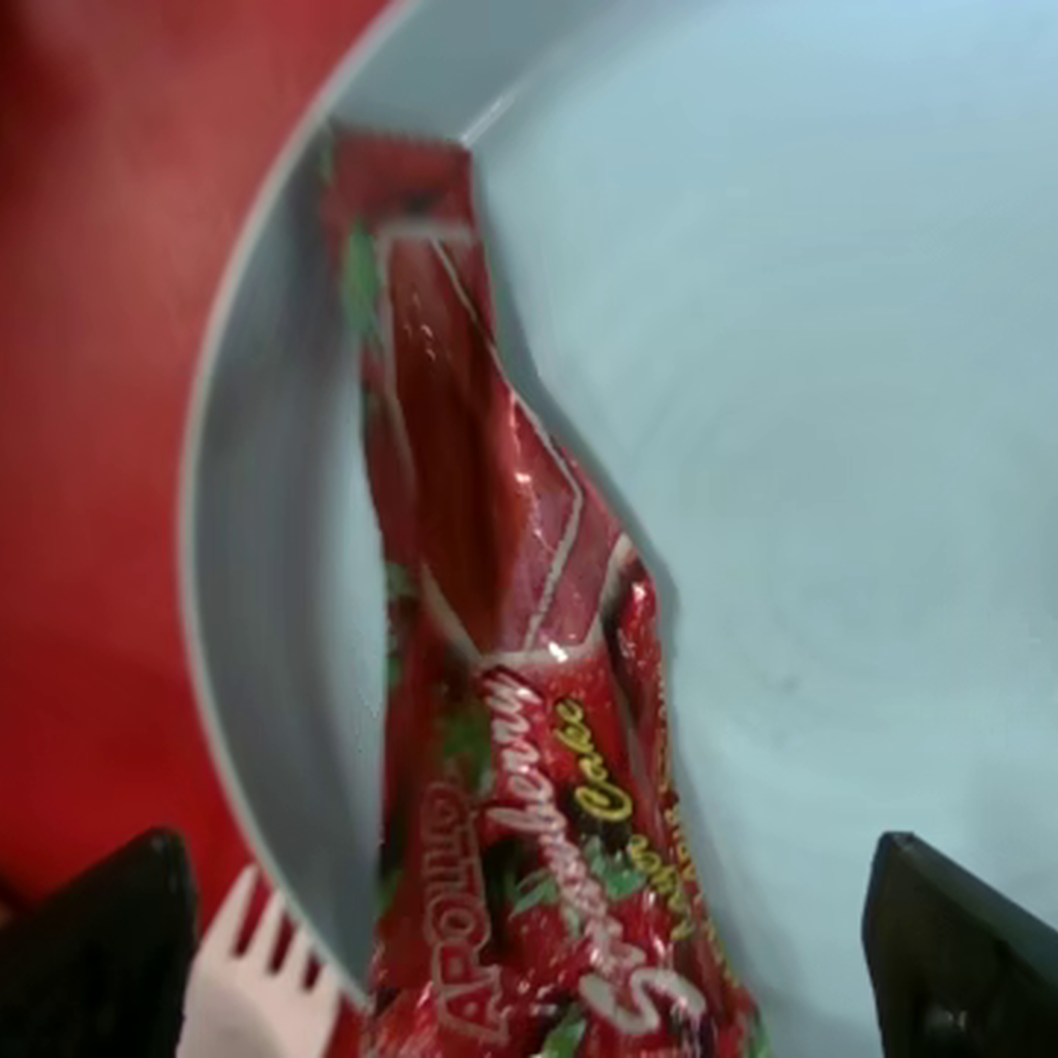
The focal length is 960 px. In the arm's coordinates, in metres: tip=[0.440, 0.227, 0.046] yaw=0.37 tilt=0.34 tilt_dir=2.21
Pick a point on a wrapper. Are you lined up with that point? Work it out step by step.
Wrapper: at (548, 944)
Going straight down, the gripper lands at: (550, 766)
Offset right in the image ~ 0.000 m
Offset up in the image ~ -0.024 m
Image right, in the arm's axes = (cos(yaw), sin(yaw)) = (cos(0.37), sin(0.37)) = (0.932, 0.362)
Image up, in the arm's axes = (-sin(yaw), cos(yaw)) = (-0.362, 0.932)
Move = offset right * image right + offset up * image up = 0.000 * (0.932, 0.362) + (-0.024) * (-0.362, 0.932) = (0.009, -0.022) m
Target = tip + move = (0.440, 0.227) + (0.009, -0.022) = (0.449, 0.205) m
Length of the move = sqrt(0.009**2 + (-0.022)**2) = 0.024 m
Lined up (within 0.02 m)? 0.024 >= 0.02, so no
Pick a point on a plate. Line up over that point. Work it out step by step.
Plate: at (991, 277)
Going straight down, the gripper lands at: (550, 766)
Offset right in the image ~ 0.056 m
Offset up in the image ~ 0.065 m
Image right, in the arm's axes = (cos(yaw), sin(yaw)) = (cos(0.37), sin(0.37)) = (0.932, 0.362)
Image up, in the arm's axes = (-sin(yaw), cos(yaw)) = (-0.362, 0.932)
Move = offset right * image right + offset up * image up = 0.056 * (0.932, 0.362) + 0.065 * (-0.362, 0.932) = (0.029, 0.081) m
Target = tip + move = (0.440, 0.227) + (0.029, 0.081) = (0.469, 0.308) m
Length of the move = sqrt(0.029**2 + 0.081**2) = 0.086 m
Already lined up (within 0.02 m)? 0.086 >= 0.02, so no
